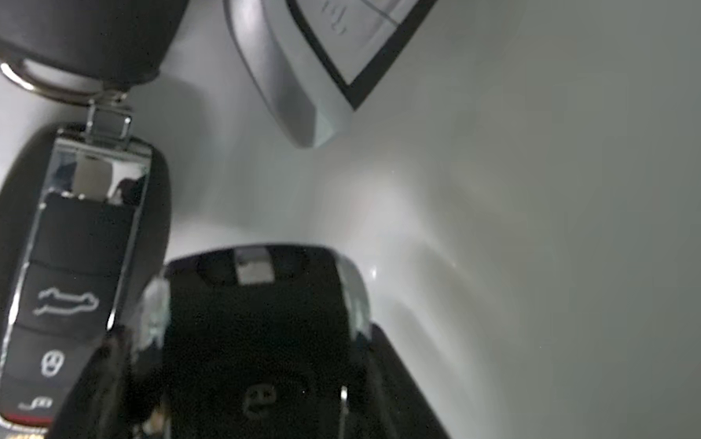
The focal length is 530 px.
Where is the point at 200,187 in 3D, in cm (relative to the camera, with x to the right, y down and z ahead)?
(-3.4, -0.6, 11.5)

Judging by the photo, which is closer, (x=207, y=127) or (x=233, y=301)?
(x=233, y=301)

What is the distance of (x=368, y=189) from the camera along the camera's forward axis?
13.1 centimetres

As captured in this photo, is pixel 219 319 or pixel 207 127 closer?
pixel 219 319

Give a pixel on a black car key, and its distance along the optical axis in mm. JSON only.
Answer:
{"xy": [253, 418], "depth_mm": 77}

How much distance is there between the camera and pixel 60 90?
0.080m

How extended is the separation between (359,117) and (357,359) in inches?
2.25

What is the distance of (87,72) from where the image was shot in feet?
0.247

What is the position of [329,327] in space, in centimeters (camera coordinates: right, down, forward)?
(-0.4, 1.4, 8.0)

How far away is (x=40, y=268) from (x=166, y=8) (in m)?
0.047

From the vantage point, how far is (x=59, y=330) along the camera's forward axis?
91mm

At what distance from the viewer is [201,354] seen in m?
0.072

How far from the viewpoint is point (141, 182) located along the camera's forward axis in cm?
8.9

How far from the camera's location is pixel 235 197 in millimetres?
119

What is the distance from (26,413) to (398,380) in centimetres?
6.8

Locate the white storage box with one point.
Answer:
[695,24]

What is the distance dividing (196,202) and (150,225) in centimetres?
2.3

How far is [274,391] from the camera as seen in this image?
0.253 feet

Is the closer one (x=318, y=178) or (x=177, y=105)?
(x=177, y=105)
